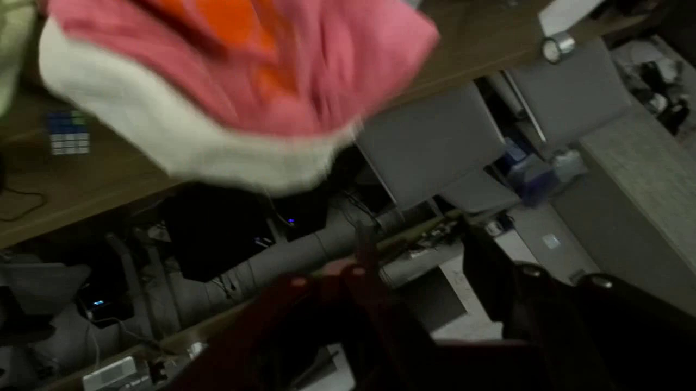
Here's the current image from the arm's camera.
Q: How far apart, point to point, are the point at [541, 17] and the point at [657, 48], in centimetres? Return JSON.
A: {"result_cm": 282.5}
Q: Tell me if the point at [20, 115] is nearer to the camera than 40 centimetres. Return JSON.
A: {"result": false}
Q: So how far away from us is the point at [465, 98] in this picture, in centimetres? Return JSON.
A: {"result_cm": 138.6}
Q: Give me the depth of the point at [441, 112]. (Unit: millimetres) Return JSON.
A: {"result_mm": 1378}
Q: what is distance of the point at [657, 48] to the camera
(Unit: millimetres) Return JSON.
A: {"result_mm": 3212}
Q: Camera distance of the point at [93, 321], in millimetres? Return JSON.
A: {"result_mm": 2263}
